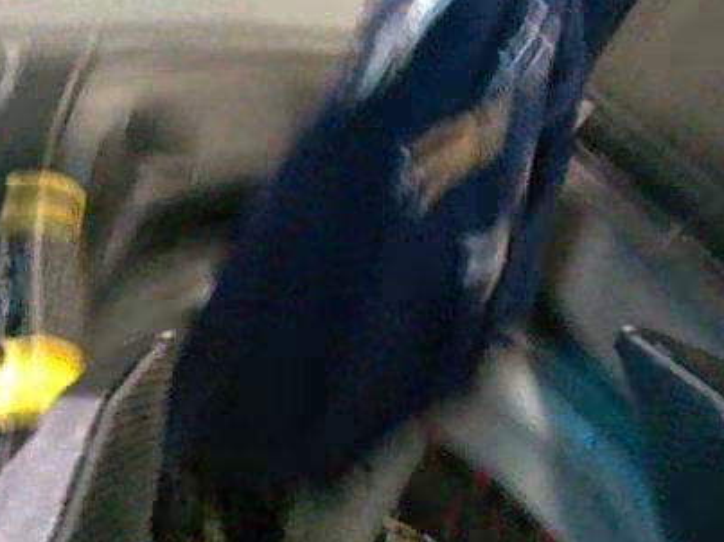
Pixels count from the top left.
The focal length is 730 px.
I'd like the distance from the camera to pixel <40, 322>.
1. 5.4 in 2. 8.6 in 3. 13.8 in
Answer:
2. 8.6 in
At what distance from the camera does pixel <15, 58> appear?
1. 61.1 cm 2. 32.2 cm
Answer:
2. 32.2 cm
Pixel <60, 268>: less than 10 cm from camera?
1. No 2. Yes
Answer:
1. No
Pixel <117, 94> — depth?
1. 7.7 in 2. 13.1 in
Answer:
2. 13.1 in
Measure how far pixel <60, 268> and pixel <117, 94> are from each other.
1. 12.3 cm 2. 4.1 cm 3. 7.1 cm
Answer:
1. 12.3 cm
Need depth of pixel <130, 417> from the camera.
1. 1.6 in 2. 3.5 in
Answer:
2. 3.5 in
